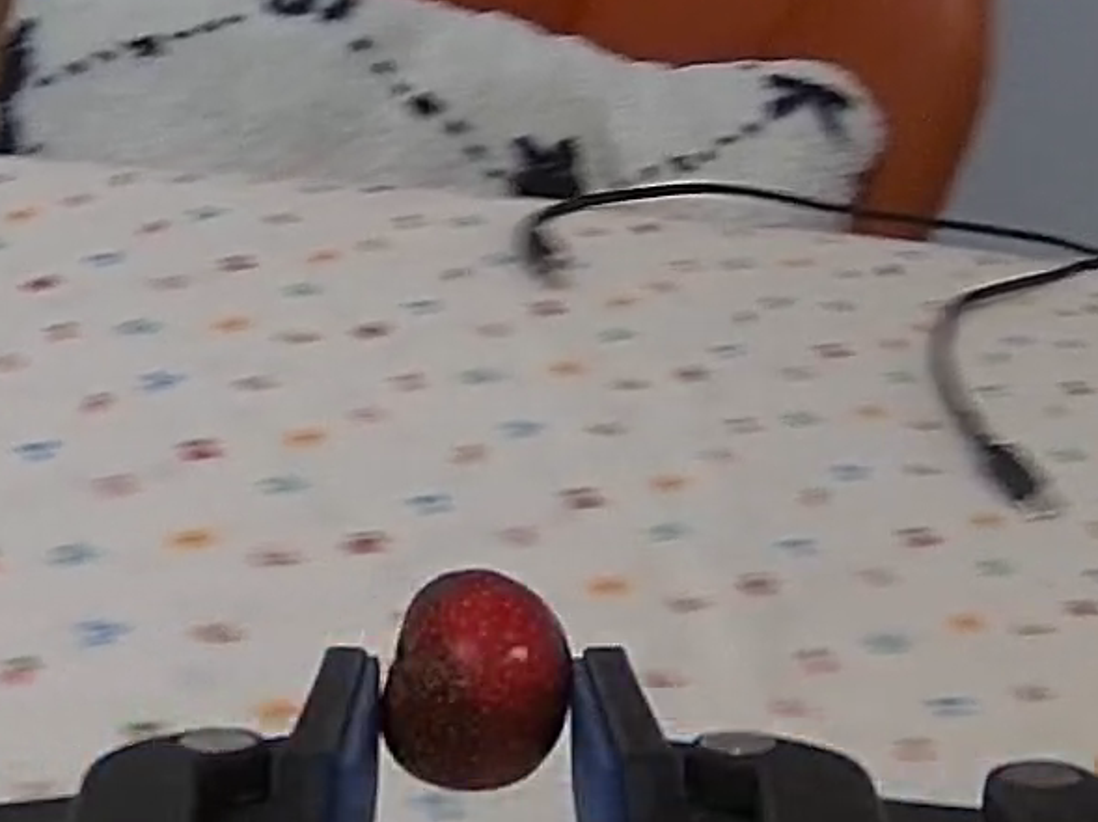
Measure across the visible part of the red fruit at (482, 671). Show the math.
True span ≈ 2.3 cm
Edges: (455, 791), (504, 577)
Apparent span = √((504 − 455)² + (791 − 577)²) = 220 px
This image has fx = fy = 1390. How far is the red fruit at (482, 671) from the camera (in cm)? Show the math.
Depth = focal length × true span / apparent span = 1390 × 2.3 / 220 = 14.5 cm
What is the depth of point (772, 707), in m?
0.274
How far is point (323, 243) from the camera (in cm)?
39.9
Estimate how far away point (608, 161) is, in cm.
71.6
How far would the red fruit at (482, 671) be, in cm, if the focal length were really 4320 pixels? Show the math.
Depth = focal length × true span / apparent span = 4320 × 2.3 / 220 = 45.2 cm
